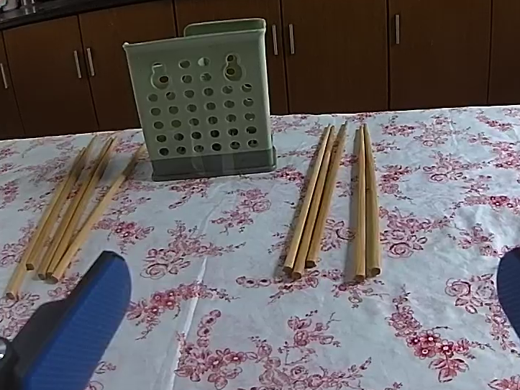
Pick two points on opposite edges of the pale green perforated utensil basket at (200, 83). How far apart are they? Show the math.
Real size: about 12.8 cm
Edge pixels: (136, 105), (268, 94)
Size in pixels = sqrt((268 - 136)^2 + (105 - 94)^2) = 132 px
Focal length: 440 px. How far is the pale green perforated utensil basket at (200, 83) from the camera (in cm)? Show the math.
Distance = focal length * real size / size in pixels = 440 * 12.8 / 132 = 42.7 cm
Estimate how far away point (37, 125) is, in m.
1.574
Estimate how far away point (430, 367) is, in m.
0.215
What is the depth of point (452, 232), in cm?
33.0
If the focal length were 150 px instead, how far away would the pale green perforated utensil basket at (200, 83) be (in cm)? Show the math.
Distance = focal length * real size / size in pixels = 150 * 12.8 / 132 = 14.5 cm
